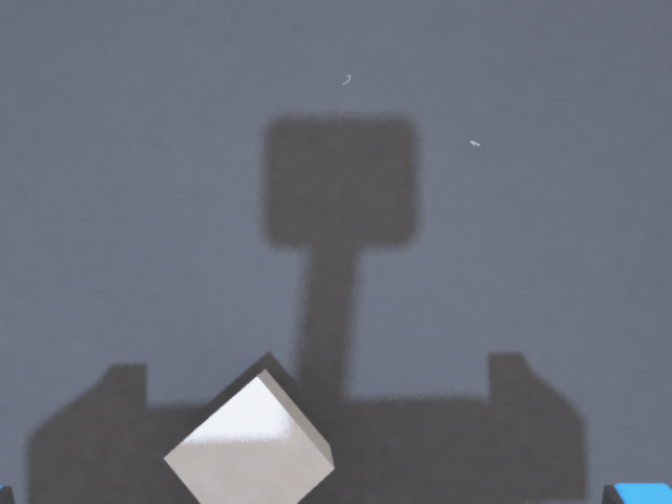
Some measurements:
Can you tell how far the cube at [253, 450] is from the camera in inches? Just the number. 6.4
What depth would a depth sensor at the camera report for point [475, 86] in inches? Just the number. 8.6
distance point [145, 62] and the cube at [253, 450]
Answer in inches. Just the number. 5.6
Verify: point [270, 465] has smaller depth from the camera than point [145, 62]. Yes
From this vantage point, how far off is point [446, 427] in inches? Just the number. 7.9
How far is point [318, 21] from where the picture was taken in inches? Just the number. 8.6
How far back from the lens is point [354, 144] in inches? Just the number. 8.3
